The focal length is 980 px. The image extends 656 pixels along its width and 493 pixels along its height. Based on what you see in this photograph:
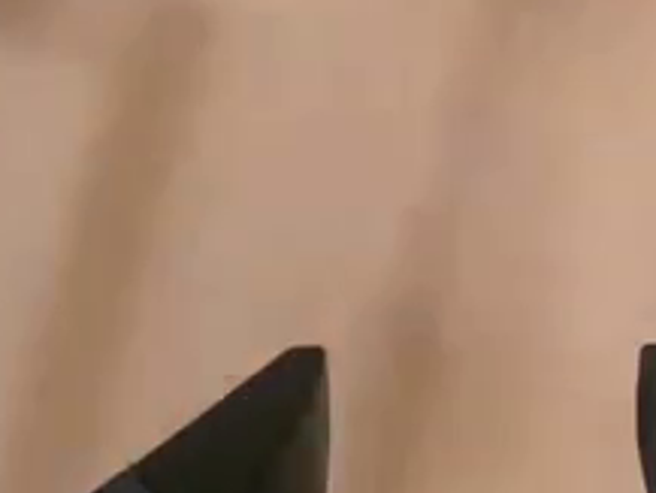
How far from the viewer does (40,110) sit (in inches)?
10.34

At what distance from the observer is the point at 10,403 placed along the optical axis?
10.07 inches

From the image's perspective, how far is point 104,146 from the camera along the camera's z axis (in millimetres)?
261

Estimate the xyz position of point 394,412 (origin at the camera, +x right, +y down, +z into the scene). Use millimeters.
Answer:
(17, 42, 249)

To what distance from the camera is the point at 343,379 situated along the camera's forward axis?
25.1 cm

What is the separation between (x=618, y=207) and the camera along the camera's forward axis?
0.821 ft

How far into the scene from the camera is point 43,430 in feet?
0.835

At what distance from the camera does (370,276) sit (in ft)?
0.829

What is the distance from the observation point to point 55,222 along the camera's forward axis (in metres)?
0.259

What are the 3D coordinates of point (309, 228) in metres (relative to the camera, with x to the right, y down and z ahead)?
(-0.004, -0.005, 0.255)

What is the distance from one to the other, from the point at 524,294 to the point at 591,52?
67 millimetres

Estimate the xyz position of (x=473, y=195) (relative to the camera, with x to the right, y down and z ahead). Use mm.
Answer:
(38, -13, 253)

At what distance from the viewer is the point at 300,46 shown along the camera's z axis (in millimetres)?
260
